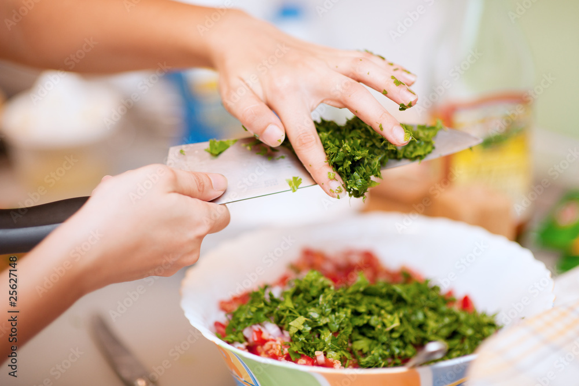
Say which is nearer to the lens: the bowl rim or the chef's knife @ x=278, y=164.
the bowl rim

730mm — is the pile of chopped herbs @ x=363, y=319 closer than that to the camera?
yep

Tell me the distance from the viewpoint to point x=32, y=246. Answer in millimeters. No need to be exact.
309mm

